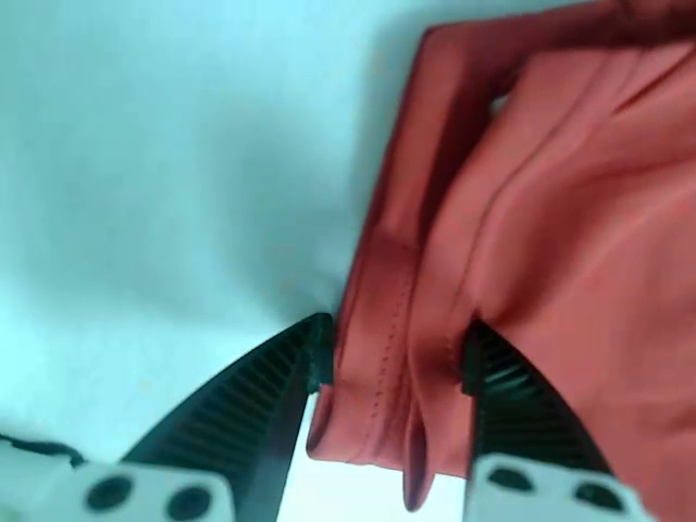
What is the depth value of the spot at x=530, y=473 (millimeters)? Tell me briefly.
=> Approximately 77 mm.
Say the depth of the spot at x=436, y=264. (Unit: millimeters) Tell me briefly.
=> Close to 104 mm.
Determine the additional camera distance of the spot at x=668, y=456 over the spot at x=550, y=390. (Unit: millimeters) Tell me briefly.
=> Estimated 30 mm.
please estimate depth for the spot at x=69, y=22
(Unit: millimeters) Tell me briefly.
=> Roughly 86 mm.
